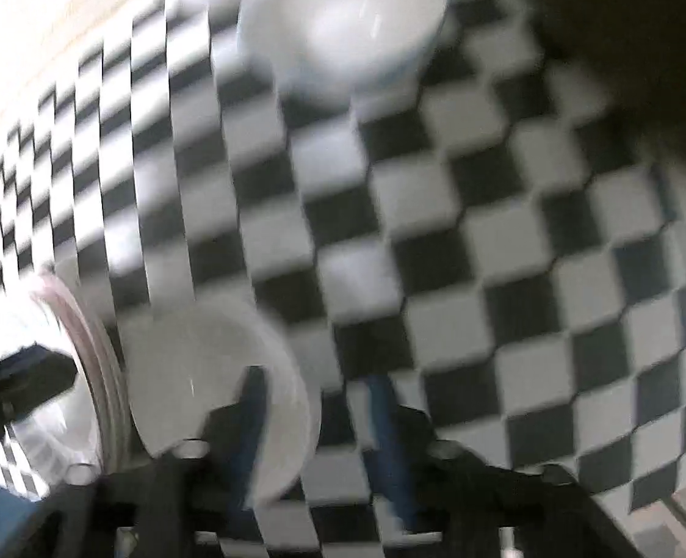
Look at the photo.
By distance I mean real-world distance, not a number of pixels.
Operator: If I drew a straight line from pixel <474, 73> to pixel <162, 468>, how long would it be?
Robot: Straight line: 239 millimetres.
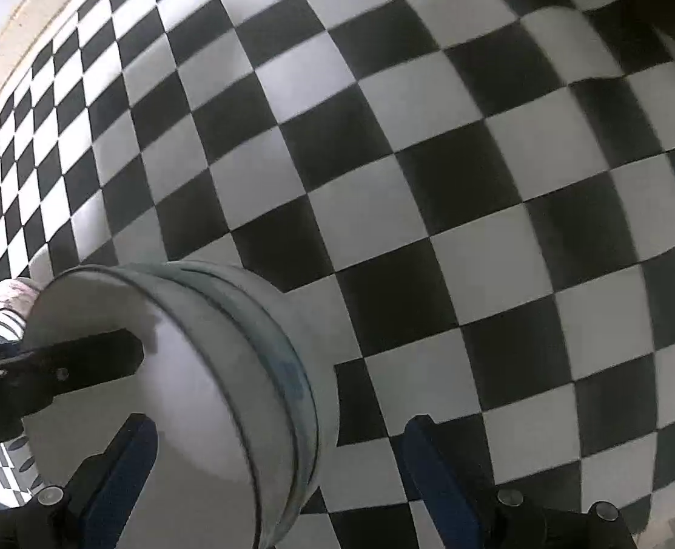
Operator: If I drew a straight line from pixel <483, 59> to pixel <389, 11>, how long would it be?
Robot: Straight line: 49 millimetres.
